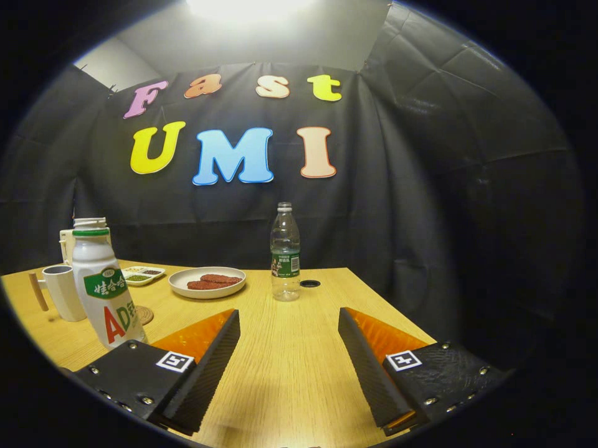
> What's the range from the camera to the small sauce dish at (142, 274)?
0.466m
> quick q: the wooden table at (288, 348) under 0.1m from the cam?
nope
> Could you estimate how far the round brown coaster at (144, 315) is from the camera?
0.255m
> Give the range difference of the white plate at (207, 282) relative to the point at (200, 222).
-0.350m
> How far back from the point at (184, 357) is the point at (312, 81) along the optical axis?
0.736m
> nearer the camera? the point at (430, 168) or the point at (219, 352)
the point at (219, 352)
